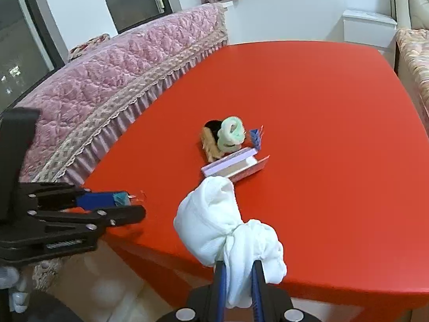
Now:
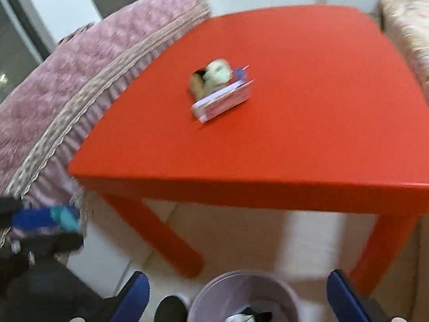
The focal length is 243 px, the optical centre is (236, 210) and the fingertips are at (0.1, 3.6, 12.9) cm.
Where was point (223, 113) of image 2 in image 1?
[235, 182]
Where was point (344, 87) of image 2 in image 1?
[361, 162]
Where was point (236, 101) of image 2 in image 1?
[249, 171]
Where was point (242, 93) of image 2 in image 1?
[256, 163]
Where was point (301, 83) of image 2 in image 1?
[317, 153]
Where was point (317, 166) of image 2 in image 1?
[326, 265]
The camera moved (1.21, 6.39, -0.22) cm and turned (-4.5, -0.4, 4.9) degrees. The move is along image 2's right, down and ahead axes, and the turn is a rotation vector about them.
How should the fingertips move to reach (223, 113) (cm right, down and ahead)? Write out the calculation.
Match in image 1: (235, 182)
Lens distortion: too large to triangulate
Depth ≈ 27.7 cm
Right of the camera ≈ -1.5 cm
Down from the camera ≈ -11.8 cm
Offset = (right, down, depth) - fingertips = (-1.5, -11.8, 27.7) - (0.1, 3.6, 12.9) = (-1.6, -15.4, 14.8) cm
Is that point where the fingertips would close? no
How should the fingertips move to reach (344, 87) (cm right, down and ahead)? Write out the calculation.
Match in image 1: (361, 162)
Lens distortion: too large to triangulate
Depth ≈ 25.3 cm
Right of the camera ≈ 13.5 cm
Down from the camera ≈ -15.4 cm
Offset = (right, down, depth) - fingertips = (13.5, -15.4, 25.3) - (0.1, 3.6, 12.9) = (13.4, -19.0, 12.4) cm
Is that point where the fingertips would close? no
